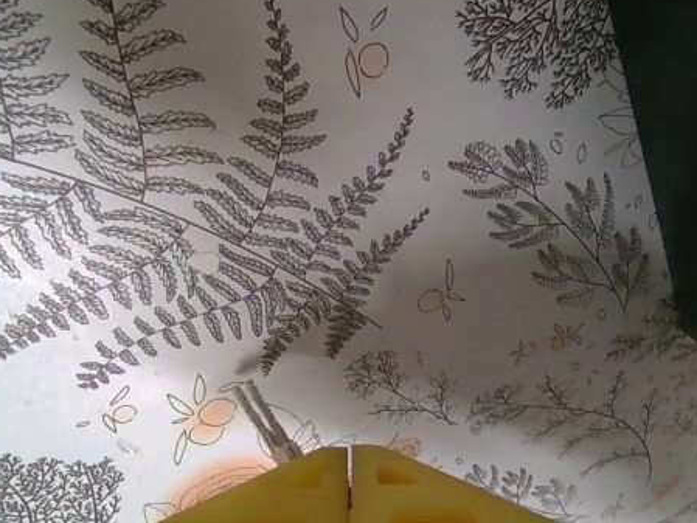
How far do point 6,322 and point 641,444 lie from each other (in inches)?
10.70

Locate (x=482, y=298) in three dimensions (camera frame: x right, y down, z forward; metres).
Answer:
(0.040, 0.011, 0.183)

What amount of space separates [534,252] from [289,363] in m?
0.08

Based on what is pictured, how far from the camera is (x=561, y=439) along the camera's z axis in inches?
9.82

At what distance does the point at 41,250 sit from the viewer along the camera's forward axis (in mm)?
121

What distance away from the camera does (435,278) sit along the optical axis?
17.0 centimetres

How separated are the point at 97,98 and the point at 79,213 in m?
0.02

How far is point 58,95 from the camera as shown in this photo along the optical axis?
4.21 inches

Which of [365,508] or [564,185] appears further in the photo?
[564,185]

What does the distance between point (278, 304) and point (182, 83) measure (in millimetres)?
61

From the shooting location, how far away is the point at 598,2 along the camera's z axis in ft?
0.47

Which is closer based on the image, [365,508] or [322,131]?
[365,508]

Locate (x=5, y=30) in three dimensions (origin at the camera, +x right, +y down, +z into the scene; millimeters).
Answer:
(-57, -39, 98)

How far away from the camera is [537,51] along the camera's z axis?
5.65 inches

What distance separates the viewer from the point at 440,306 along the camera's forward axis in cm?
17.7

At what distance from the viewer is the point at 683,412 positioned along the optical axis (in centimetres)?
28.2

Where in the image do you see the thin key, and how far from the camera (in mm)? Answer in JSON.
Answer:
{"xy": [256, 415], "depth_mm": 171}

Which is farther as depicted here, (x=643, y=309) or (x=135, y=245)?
(x=643, y=309)
